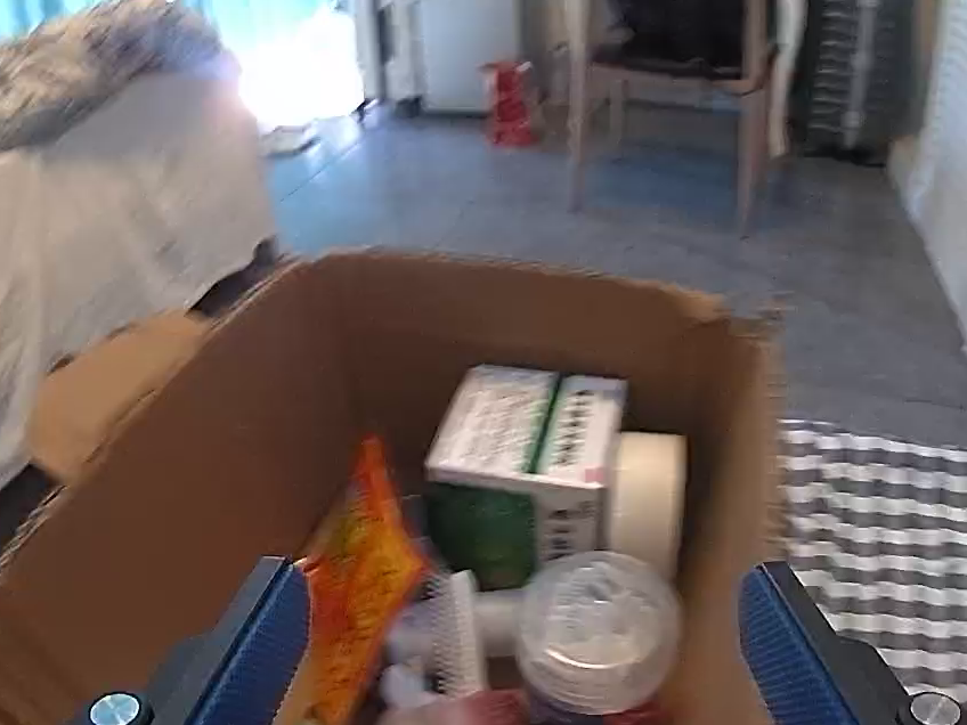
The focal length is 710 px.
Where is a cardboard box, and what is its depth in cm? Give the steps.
Position in the image: (526, 447)
Opposite edges: (427, 461), (605, 493)
Apparent size = √((605 - 427)² + (493 - 461)²) = 181 px
Actual size ≈ 7.7 cm
Distance from the camera = focal length · actual size / apparent size = 710 · 7.7 / 181 = 30.2 cm
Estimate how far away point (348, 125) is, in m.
2.510
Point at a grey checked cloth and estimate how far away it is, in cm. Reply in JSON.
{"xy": [893, 529], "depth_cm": 31.8}
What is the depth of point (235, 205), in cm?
141.2
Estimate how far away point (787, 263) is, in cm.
155.3
